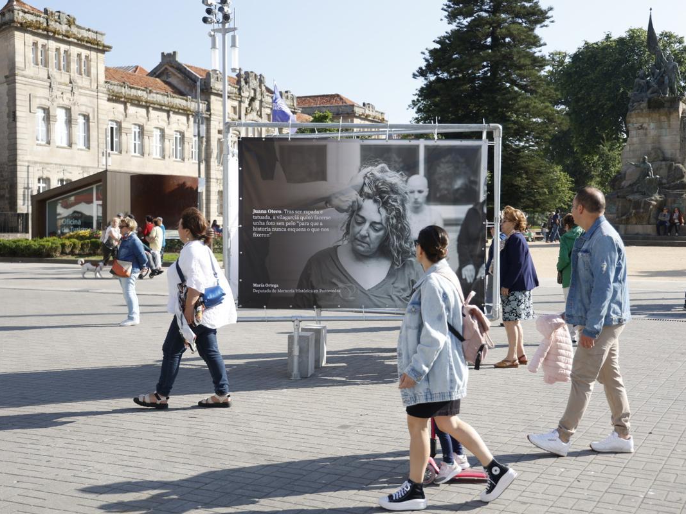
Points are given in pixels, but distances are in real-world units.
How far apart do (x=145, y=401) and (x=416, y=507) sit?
3292 mm

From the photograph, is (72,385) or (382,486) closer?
(382,486)

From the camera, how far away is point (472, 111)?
148 feet

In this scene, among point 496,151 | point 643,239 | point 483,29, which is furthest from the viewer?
point 483,29

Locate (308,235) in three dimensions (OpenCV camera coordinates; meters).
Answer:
(-0.36, -0.23, 8.61)

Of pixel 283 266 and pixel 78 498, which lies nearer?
pixel 78 498

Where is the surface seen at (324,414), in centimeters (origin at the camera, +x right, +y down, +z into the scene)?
(-16, 136, 697)

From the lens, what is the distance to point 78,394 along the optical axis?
775 centimetres

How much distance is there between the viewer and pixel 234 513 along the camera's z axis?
4.55m

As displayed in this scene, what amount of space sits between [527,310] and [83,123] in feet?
160

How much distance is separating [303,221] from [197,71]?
2524 inches

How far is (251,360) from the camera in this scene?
32.0ft

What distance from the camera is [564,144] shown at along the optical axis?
6738 centimetres

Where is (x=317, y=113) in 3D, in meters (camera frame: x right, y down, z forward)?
(-1.84, -10.30, 57.65)

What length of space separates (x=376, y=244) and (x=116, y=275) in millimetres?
5884

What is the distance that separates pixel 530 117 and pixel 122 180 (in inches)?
887

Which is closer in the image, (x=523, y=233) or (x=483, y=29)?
(x=523, y=233)

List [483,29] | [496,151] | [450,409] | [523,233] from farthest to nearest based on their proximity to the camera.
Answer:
[483,29] → [523,233] → [496,151] → [450,409]

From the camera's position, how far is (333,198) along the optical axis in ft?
27.9

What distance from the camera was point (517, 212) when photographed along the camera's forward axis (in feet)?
31.3

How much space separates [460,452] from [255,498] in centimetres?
142

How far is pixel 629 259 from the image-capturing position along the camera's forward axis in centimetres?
2967

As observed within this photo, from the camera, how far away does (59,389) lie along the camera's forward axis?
7.95 m
